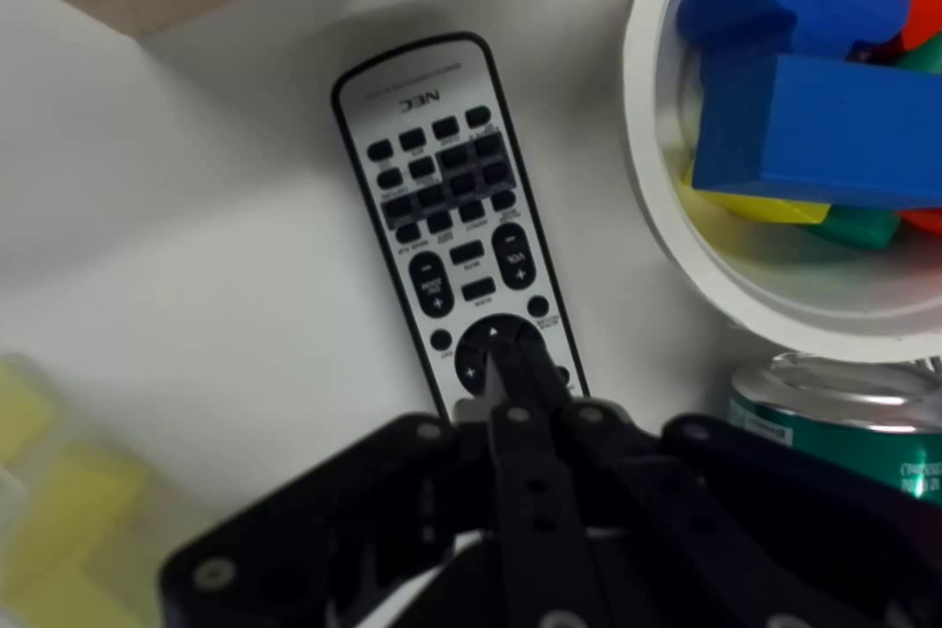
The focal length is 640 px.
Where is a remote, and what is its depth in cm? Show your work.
Position in the image: (419, 103)
Endpoints: (383, 253), (535, 208)
Size in pixels = √((535 - 383)² + (253 - 208)²) = 159 px
Real size ≈ 4.9 cm
Distance = focal length × real size / size in pixels = 640 × 4.9 / 159 = 19.7 cm
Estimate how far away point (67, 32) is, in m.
0.193
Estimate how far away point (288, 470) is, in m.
0.230
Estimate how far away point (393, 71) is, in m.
0.185
